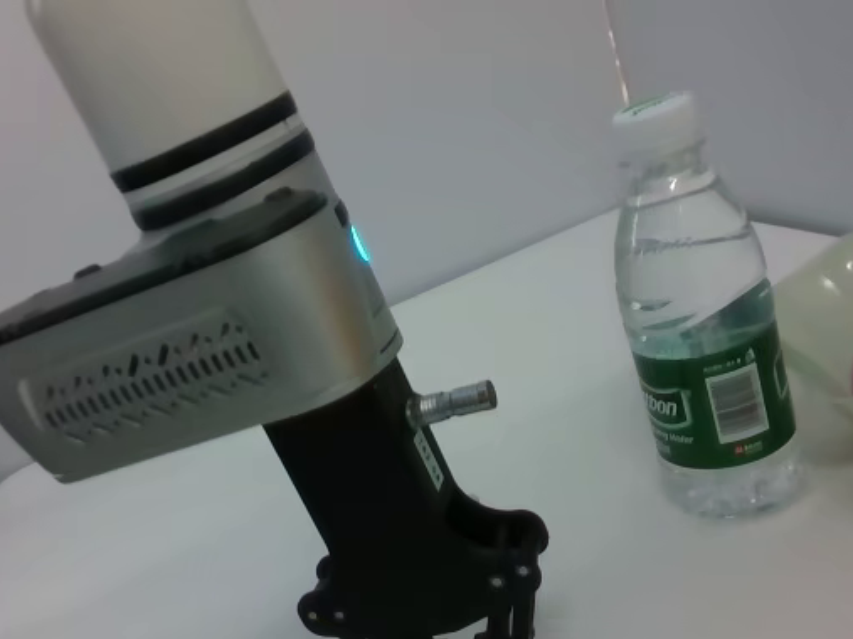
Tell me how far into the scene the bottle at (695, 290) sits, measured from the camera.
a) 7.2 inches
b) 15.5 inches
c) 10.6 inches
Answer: b
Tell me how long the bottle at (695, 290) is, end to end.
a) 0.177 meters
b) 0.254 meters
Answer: a
